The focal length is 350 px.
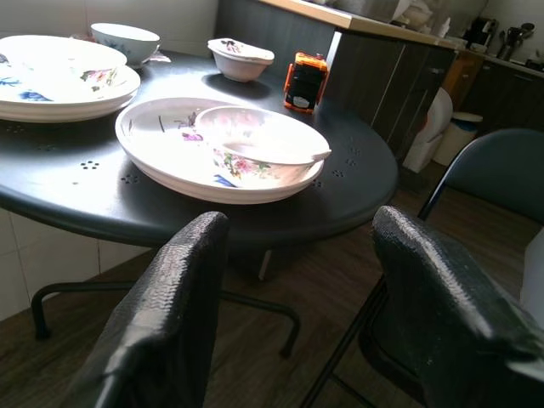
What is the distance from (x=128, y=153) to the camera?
11.76 inches

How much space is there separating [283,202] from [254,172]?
0.063 metres

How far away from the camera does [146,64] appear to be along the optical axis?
66.7 centimetres

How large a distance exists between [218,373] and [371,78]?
878mm

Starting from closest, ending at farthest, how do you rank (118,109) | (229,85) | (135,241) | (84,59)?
(135,241) < (118,109) < (84,59) < (229,85)

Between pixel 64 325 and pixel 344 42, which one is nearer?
pixel 344 42

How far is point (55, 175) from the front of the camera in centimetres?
30.6

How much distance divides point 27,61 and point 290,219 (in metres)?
0.327

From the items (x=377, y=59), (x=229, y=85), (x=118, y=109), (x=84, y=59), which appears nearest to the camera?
(x=118, y=109)

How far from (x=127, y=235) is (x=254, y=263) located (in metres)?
0.881

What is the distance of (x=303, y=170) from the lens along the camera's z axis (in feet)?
1.055

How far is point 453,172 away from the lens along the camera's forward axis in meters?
0.770

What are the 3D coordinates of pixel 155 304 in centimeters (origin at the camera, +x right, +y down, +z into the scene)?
(-2.0, 1.8, 6.0)

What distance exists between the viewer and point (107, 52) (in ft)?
1.539

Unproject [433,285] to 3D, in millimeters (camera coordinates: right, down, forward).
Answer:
(32, 16, 67)

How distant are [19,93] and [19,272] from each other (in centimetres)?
62.1

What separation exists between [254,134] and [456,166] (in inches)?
22.21

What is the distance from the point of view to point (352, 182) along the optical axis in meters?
0.436

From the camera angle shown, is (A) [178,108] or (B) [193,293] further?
(A) [178,108]

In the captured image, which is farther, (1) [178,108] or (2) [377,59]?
(2) [377,59]

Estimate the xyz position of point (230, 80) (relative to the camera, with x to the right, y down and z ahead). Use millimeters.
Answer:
(-83, -250, 713)

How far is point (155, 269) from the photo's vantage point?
69 mm

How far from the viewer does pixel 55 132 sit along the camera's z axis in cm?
37.1
